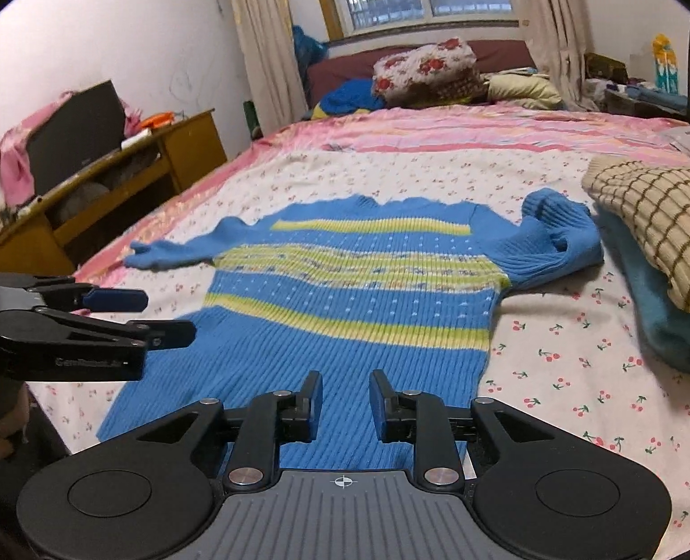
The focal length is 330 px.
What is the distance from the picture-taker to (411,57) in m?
1.521

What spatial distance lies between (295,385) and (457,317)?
148 millimetres

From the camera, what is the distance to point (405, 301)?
0.308m

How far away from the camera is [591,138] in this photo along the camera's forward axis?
2.060 feet

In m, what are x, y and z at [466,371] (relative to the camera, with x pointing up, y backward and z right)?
(-0.068, -0.232, 0.092)

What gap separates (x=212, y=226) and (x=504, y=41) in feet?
7.067

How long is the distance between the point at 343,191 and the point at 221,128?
2150 millimetres

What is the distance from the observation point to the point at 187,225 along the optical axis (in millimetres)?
663

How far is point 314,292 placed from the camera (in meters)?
0.352

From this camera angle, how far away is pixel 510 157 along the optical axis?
1.916ft

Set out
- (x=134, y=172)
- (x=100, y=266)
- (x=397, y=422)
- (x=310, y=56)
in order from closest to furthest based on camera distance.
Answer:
(x=397, y=422) < (x=100, y=266) < (x=134, y=172) < (x=310, y=56)

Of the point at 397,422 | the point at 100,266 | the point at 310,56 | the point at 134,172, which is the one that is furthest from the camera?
the point at 310,56

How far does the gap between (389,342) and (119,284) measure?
53.1 centimetres

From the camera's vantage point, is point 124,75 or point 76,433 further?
point 124,75

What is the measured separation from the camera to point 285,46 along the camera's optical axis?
2.027 metres

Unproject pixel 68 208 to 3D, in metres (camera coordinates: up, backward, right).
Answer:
(0.300, -0.959, -1.085)

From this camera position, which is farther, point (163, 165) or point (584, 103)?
point (584, 103)

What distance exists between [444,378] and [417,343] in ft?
0.145

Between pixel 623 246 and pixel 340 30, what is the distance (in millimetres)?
2681

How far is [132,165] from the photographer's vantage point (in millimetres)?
1209

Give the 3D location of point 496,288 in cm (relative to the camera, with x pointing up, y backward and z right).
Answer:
(-0.7, -27.5, 13.4)

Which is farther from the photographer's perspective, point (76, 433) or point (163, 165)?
point (163, 165)

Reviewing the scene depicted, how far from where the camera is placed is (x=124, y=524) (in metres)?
0.034
